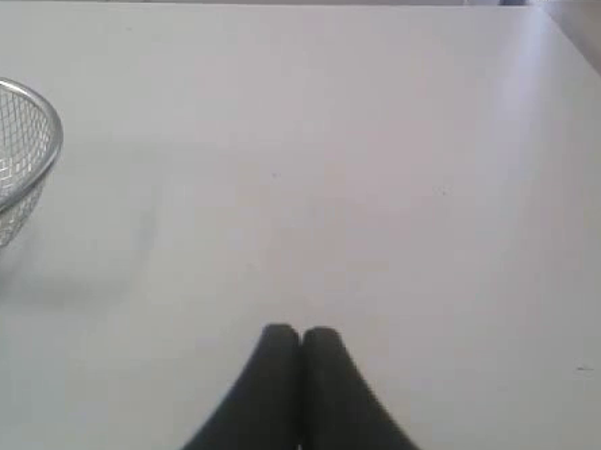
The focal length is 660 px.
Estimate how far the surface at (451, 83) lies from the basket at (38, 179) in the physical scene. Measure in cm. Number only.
34.0
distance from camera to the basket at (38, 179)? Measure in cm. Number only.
31.4
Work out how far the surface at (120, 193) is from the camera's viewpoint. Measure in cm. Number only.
41.6
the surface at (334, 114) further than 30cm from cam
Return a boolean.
True
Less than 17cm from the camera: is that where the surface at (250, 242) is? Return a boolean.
False
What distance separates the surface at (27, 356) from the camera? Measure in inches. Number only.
12.4
